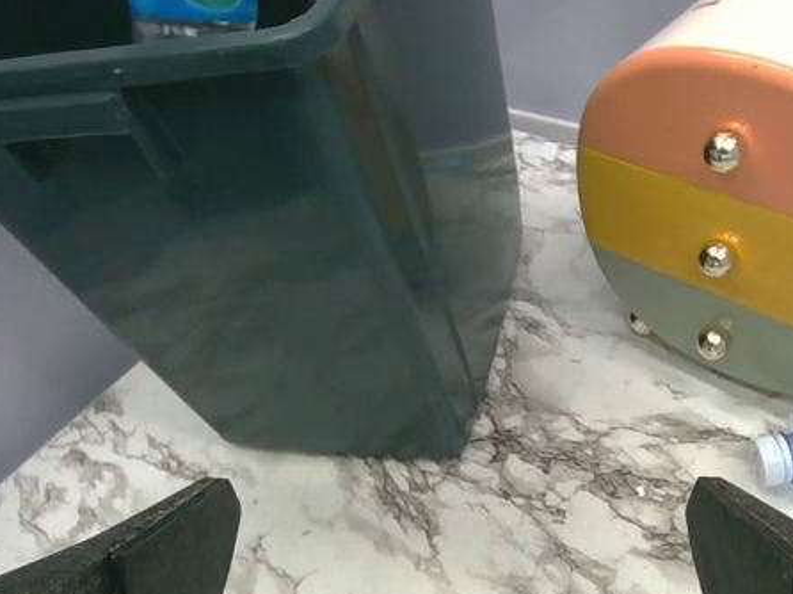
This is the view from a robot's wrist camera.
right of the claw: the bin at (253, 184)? no
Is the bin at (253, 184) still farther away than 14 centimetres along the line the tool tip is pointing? yes
